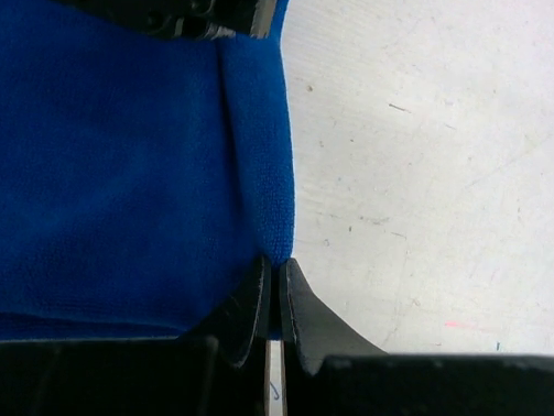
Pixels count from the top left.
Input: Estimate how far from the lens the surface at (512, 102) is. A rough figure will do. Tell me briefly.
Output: The surface at (512, 102) has a depth from the camera of 25cm.
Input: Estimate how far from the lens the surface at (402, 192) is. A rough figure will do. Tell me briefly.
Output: The surface at (402, 192) has a depth from the camera of 22cm.
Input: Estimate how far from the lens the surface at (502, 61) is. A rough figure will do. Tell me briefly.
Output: The surface at (502, 61) has a depth from the camera of 24cm.
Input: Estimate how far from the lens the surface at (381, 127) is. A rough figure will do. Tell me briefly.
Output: The surface at (381, 127) has a depth from the camera of 22cm.
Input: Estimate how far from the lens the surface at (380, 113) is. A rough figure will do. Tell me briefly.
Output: The surface at (380, 113) has a depth from the camera of 22cm.
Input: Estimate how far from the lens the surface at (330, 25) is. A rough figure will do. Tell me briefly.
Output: The surface at (330, 25) has a depth from the camera of 21cm.
